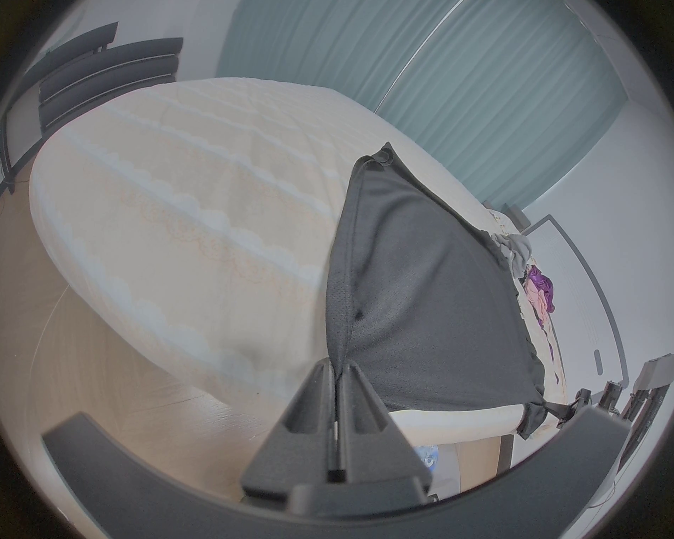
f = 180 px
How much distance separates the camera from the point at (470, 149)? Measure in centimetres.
Somewhere near 116.7 centimetres.
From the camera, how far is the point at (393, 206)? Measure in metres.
The point at (393, 206) sits about 0.243 metres away.
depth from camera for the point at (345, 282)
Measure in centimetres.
Depth: 12.8 centimetres.
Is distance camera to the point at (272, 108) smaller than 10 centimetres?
No
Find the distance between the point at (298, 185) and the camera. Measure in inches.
Depth: 7.0 inches.
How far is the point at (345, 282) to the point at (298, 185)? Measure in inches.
They're about 4.6 inches apart.
